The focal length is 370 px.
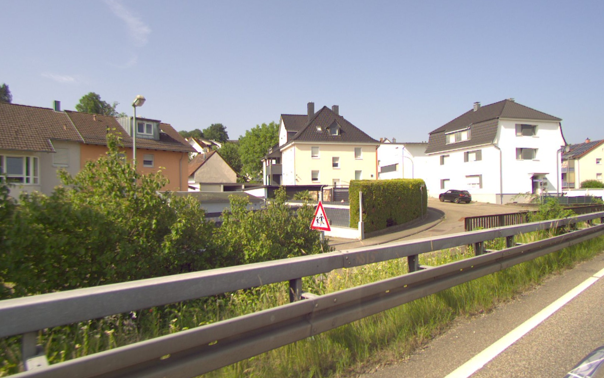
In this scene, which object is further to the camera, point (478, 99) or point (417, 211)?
point (478, 99)

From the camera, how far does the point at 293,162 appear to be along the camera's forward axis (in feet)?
146

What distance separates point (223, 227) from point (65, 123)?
25421 mm

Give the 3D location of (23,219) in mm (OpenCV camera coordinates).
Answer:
(-2942, 311, 3763)

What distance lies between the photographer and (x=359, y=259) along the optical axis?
1738 centimetres

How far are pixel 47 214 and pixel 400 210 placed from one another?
24719mm

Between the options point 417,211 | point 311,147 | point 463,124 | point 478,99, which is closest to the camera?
point 417,211

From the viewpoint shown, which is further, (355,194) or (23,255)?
(355,194)

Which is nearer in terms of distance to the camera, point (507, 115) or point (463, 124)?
point (507, 115)

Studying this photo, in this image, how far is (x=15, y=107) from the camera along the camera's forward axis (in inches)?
998

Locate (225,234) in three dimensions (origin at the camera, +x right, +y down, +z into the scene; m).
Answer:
(-1.23, 0.70, 5.87)

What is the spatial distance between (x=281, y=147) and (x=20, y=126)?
98.7 ft

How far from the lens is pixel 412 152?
66.0 m

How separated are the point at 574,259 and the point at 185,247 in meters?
7.89

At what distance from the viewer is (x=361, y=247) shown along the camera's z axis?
2042 cm

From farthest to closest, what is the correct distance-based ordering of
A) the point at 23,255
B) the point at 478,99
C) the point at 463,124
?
1. the point at 478,99
2. the point at 463,124
3. the point at 23,255

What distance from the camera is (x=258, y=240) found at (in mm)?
5734

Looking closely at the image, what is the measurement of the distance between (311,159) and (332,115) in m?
7.09

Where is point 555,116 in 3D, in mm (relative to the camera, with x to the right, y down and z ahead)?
(31180, -8510, 47330)

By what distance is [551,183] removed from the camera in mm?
47328

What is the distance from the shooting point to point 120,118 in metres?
30.0

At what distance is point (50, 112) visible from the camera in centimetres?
2682

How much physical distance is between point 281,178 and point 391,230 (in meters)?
27.6
